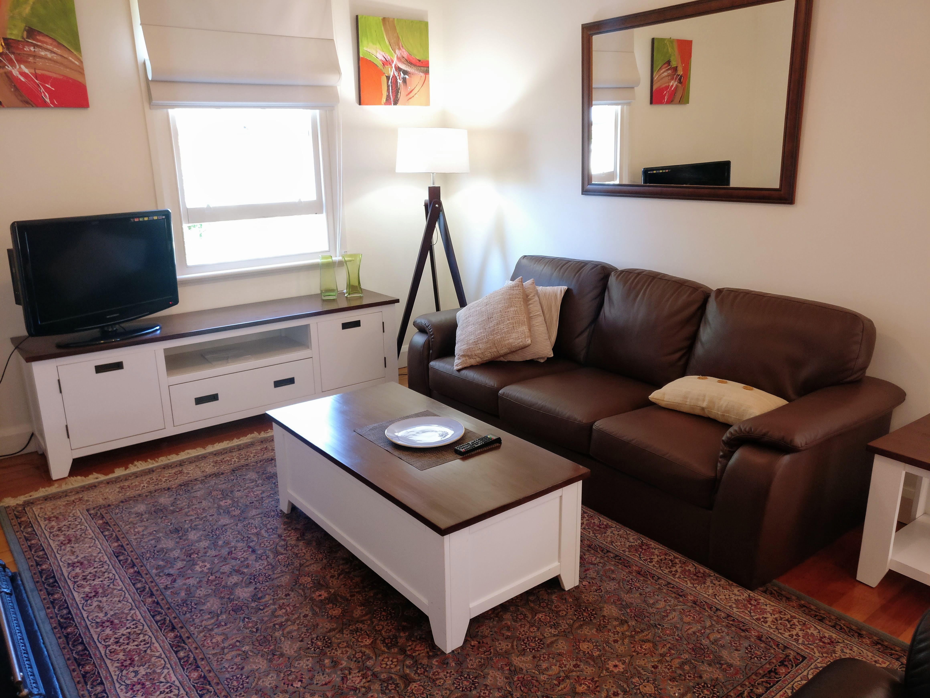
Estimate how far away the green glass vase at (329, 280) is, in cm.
442.7
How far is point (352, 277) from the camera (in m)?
4.441
